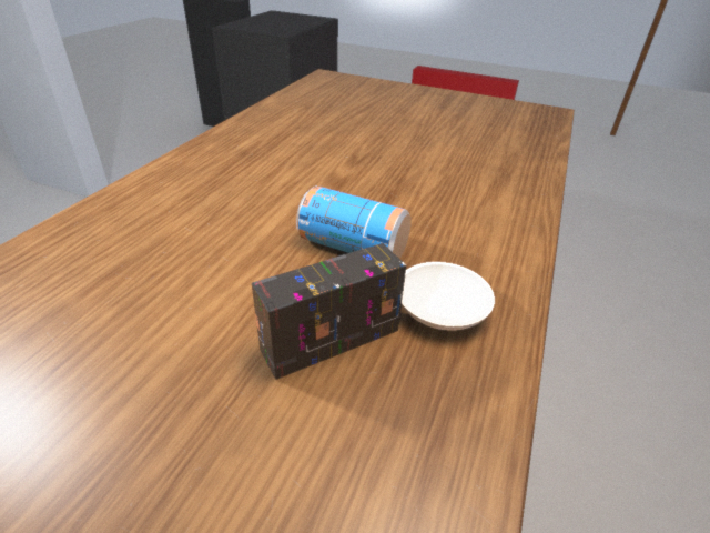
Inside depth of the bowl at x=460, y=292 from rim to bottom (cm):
2.0
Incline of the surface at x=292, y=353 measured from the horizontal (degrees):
90
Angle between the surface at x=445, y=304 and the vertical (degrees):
90
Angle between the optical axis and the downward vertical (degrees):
52
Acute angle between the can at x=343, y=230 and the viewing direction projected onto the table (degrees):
66
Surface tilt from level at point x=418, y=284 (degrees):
41
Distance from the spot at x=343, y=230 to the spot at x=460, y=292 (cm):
14.5
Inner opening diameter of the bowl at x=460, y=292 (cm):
9.1
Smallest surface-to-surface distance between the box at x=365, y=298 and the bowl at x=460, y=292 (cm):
0.8
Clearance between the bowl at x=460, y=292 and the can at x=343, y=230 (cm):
2.6
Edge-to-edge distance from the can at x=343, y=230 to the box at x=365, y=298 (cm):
5.3
